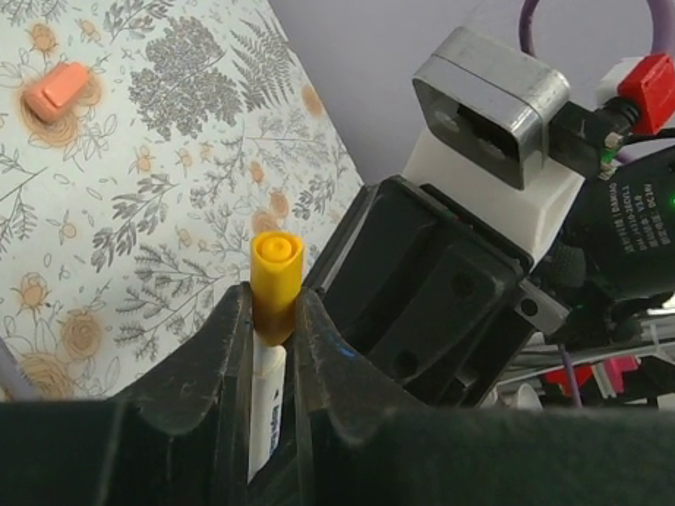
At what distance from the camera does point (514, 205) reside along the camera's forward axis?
198 millimetres

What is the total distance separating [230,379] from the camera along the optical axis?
8.6cm

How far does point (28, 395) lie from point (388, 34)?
21.69 inches

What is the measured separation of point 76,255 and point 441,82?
10.07 inches

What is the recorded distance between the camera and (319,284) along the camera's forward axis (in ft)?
1.871

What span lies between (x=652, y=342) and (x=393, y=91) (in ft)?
1.337

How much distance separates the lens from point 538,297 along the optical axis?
0.635ft

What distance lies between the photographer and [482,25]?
2.085ft

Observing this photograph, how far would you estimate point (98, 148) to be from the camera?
0.374 m

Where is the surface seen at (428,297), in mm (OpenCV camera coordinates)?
(30, 15, 195)

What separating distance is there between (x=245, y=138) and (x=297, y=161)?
87mm

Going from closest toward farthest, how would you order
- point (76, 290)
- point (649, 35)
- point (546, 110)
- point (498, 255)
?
point (546, 110), point (498, 255), point (76, 290), point (649, 35)

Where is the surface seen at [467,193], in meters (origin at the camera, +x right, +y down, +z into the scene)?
(0.045, -0.021, 0.207)

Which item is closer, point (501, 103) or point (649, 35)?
point (501, 103)

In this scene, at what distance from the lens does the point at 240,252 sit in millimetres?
478

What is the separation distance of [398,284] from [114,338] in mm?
217

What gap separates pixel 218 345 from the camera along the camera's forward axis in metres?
0.100

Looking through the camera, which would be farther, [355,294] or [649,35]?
[649,35]

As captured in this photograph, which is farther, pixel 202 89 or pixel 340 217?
pixel 340 217

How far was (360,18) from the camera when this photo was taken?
66.5 cm

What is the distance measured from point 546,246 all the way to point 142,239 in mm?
276

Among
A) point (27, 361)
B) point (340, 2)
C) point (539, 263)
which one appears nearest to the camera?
point (539, 263)

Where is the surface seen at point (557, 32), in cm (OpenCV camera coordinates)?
(23.0, -23.2, 61.8)
